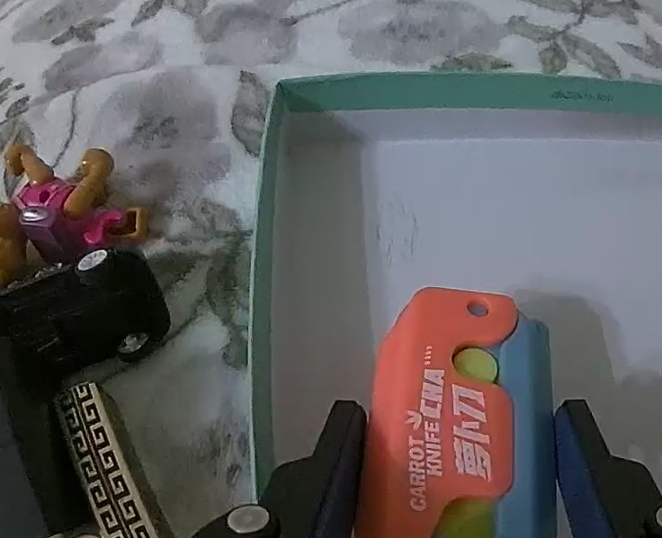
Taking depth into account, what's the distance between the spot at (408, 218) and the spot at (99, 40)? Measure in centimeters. Around 20 cm
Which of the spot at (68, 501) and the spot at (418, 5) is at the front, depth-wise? The spot at (68, 501)
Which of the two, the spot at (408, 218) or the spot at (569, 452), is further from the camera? The spot at (408, 218)
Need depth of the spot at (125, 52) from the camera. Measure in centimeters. Around 25 cm
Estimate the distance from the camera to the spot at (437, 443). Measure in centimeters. Around 10 cm
